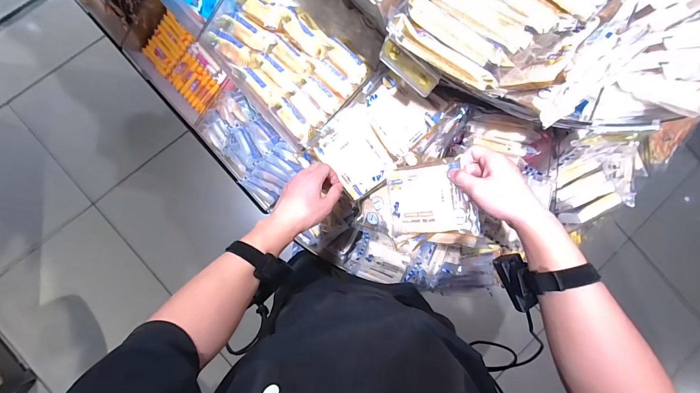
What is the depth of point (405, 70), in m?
0.378
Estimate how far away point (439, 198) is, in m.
0.470
